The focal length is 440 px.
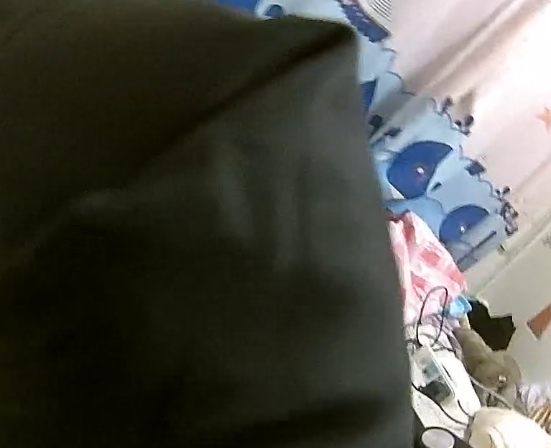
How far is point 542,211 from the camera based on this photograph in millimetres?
1540

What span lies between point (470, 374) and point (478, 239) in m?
0.61

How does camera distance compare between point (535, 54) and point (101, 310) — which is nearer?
point (101, 310)

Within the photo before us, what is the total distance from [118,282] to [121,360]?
0.01m

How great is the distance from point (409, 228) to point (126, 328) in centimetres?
124.4

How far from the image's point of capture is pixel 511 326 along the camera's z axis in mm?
1601

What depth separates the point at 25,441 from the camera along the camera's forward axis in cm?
5.8

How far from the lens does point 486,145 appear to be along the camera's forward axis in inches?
51.08

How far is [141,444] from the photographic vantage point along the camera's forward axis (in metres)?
0.06

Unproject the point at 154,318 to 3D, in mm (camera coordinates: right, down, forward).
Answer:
(-16, 13, 58)

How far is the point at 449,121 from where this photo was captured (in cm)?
116.2

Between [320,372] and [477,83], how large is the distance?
1.27 metres

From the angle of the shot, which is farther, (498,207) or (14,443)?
(498,207)

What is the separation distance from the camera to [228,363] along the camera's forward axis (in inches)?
2.32

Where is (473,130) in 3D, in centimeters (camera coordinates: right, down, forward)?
(58.8, -27.6, 120.0)

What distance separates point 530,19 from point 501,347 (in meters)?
1.20

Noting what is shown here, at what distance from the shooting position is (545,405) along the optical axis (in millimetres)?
1245

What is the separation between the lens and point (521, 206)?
148.8cm

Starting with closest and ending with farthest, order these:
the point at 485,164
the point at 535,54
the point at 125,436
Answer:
the point at 125,436 < the point at 535,54 < the point at 485,164

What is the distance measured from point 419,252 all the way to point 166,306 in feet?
3.98

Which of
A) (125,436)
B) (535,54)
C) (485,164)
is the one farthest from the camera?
(485,164)

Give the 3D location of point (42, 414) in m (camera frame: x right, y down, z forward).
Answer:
(-0.036, 0.030, 0.058)

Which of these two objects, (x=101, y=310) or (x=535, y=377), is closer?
(x=101, y=310)
